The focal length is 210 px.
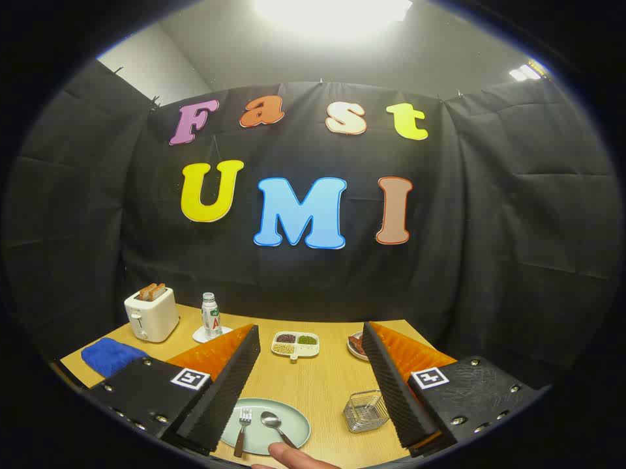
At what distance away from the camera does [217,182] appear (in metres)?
0.872

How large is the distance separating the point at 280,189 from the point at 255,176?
136 millimetres

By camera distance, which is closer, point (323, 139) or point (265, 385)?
point (265, 385)

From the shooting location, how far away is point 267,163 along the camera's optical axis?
86.9 cm

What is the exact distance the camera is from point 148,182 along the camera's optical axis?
34.68 inches

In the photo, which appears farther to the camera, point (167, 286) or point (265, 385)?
point (167, 286)

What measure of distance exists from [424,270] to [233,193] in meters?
0.916

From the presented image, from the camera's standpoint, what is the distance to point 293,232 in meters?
0.847

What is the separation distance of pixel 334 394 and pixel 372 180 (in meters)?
0.877

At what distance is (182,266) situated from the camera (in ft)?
2.837

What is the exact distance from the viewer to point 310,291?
847 mm

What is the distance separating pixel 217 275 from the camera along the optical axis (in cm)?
85.8

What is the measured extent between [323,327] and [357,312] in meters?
0.163

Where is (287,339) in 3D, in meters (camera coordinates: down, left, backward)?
(0.417, 0.089, -0.658)

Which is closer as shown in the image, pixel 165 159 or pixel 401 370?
pixel 401 370

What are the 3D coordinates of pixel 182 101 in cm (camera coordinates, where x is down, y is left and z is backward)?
(-98.2, 81.7, -89.5)

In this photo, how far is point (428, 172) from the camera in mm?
851
